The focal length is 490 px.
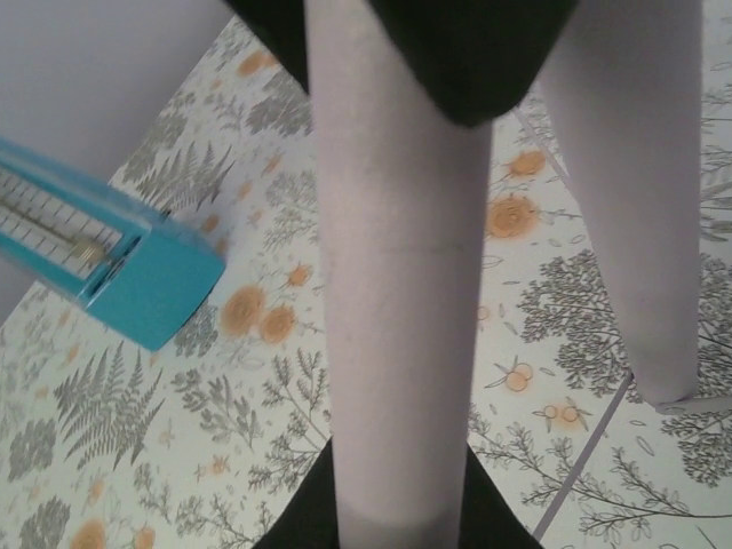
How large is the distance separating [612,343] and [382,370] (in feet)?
0.661

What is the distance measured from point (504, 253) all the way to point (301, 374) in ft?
0.485

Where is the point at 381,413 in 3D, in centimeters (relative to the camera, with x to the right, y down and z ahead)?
(0.2, 1.8, 6.4)

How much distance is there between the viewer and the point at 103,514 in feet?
1.158

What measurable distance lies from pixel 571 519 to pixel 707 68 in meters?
0.252

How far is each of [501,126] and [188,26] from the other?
534 mm

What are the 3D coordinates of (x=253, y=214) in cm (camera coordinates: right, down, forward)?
(-9.5, -5.1, 42.5)

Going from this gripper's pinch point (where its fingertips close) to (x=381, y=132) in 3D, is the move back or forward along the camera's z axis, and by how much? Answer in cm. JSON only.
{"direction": "back", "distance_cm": 4.6}

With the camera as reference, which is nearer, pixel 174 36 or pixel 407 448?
pixel 407 448

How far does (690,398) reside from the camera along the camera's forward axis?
0.198 metres

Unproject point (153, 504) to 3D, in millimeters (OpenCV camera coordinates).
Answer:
(-142, 154, 333)

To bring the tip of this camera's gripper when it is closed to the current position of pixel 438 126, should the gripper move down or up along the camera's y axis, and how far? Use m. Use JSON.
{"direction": "up", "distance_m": 0.049}

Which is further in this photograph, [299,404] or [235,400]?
[235,400]

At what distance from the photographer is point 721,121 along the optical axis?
0.809 ft

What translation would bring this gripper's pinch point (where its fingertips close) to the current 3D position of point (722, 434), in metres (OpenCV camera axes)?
(0.136, 0.029, 0.093)

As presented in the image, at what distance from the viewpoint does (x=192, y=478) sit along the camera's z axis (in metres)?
0.325

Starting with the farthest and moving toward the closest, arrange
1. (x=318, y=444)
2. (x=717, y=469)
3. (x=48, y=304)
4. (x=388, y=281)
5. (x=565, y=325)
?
(x=48, y=304) → (x=565, y=325) → (x=717, y=469) → (x=318, y=444) → (x=388, y=281)

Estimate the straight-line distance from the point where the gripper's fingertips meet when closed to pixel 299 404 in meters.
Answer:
0.223

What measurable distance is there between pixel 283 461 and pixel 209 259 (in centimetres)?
17.8

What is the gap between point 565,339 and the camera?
23.8 cm

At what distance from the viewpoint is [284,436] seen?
0.302 m

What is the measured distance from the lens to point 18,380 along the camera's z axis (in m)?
0.503

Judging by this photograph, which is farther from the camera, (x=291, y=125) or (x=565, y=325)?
(x=291, y=125)

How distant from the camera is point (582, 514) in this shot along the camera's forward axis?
0.201m

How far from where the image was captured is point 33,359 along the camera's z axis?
506 mm

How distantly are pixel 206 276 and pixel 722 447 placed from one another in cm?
35.0

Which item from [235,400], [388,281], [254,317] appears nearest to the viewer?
[388,281]
